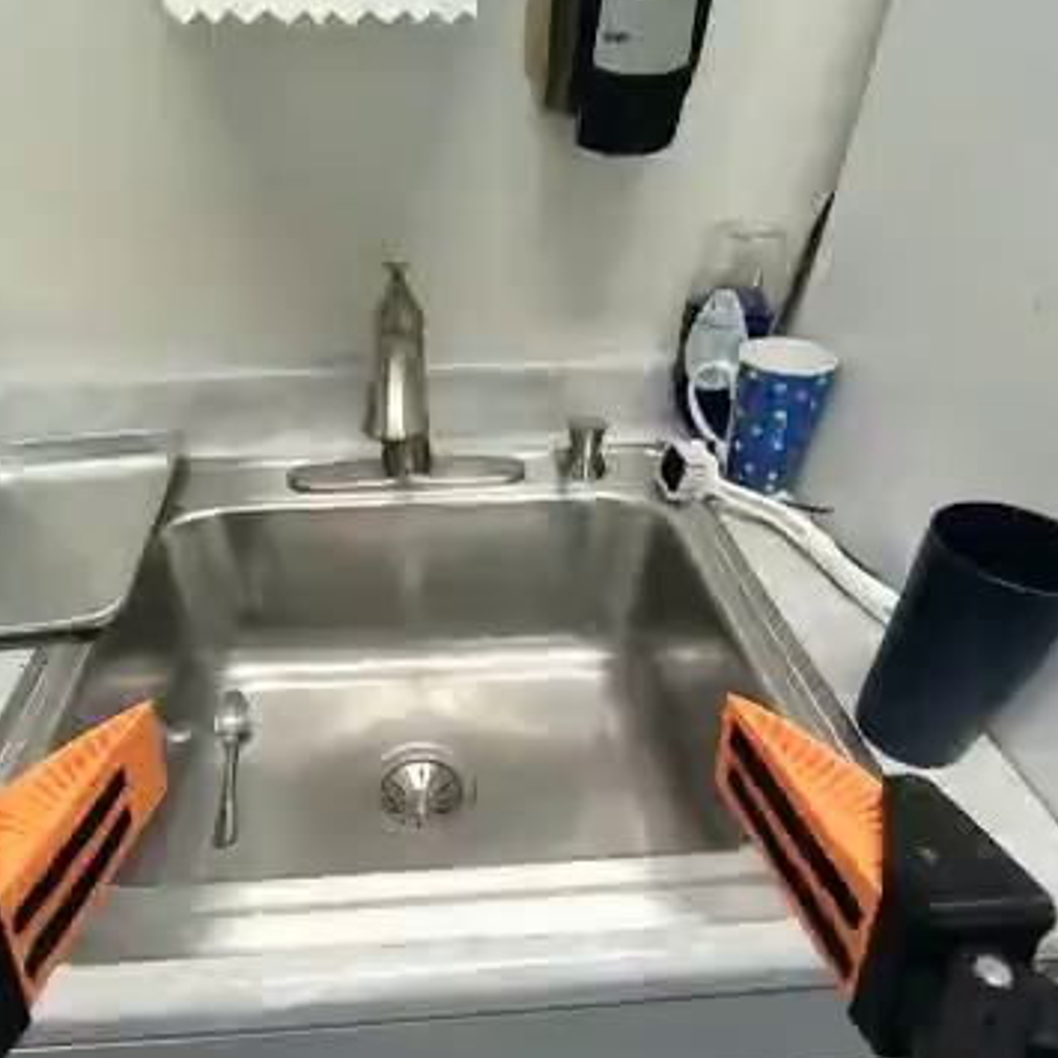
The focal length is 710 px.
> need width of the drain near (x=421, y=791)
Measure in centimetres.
8.5cm.
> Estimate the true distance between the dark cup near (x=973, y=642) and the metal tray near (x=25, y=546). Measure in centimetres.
75.7cm.
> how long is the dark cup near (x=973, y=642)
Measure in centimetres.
17.6cm.
